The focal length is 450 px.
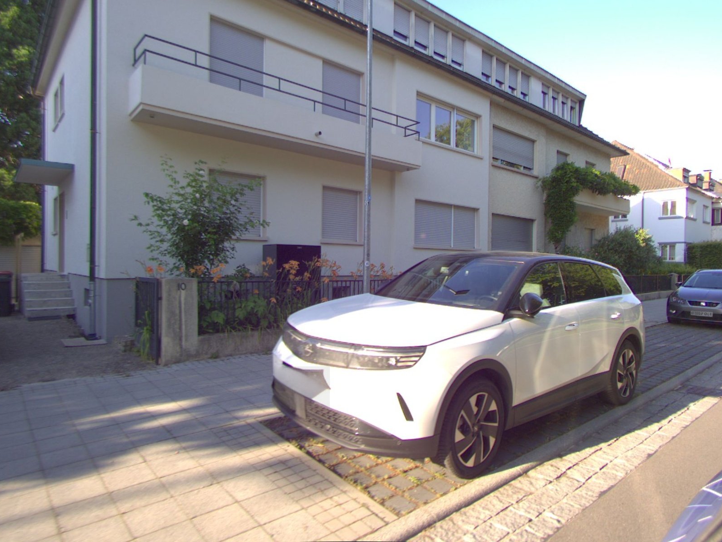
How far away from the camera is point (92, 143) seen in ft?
27.2

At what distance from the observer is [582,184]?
17.4 m

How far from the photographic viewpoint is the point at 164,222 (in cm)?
719

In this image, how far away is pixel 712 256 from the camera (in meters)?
28.6

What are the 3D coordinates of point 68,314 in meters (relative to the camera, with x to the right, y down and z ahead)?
(-6.83, 0.96, 10.43)

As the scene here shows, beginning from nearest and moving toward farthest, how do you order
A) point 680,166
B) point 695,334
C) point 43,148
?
point 695,334 < point 43,148 < point 680,166

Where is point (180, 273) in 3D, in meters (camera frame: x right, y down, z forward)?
(-2.95, 0.04, 7.30)

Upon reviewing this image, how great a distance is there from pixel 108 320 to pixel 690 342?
434 inches

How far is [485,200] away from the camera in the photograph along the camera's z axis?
1543 cm

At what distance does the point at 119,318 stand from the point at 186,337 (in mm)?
2755

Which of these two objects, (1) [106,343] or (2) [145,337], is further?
(1) [106,343]

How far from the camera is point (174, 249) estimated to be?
7264 mm

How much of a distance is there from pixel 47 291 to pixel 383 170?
894 cm

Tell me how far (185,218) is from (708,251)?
32.9m

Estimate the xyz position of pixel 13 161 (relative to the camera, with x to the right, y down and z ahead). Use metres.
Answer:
(-17.70, -5.40, 22.60)

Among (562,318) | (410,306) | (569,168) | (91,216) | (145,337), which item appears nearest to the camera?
(410,306)

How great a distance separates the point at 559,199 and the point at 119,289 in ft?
51.4

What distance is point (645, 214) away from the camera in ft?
111

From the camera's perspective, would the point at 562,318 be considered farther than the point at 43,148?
No

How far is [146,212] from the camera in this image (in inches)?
333

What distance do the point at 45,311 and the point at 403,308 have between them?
32.9 ft

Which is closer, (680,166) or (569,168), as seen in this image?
(569,168)

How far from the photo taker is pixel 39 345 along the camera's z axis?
715cm
